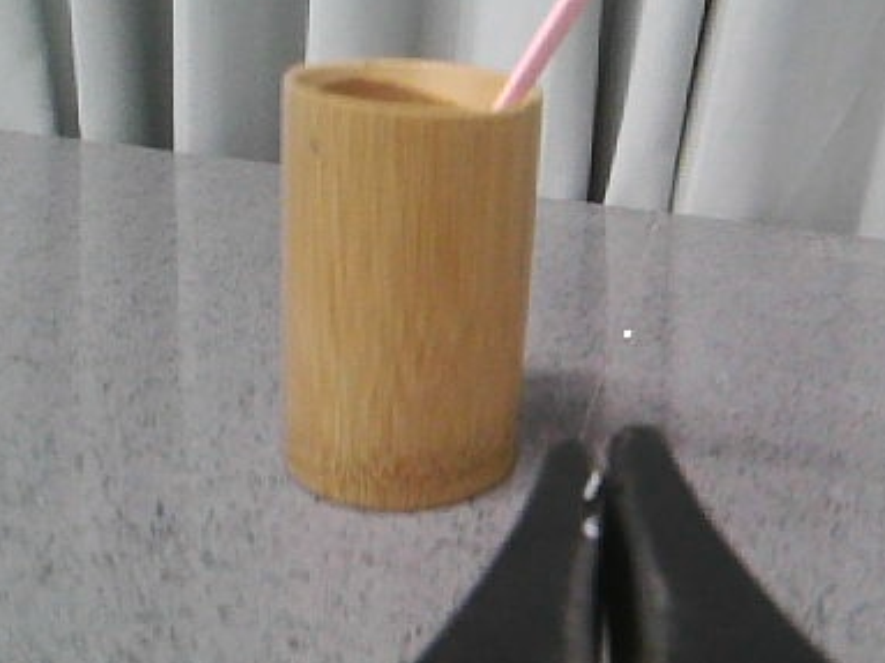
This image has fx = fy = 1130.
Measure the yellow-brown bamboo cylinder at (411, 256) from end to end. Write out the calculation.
True size ≈ 15.0 cm
Edges: (411, 61), (411, 507)
Size in pixels = 507 − 61 = 446 px
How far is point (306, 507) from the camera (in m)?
0.359
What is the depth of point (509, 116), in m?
0.335
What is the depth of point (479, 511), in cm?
36.5
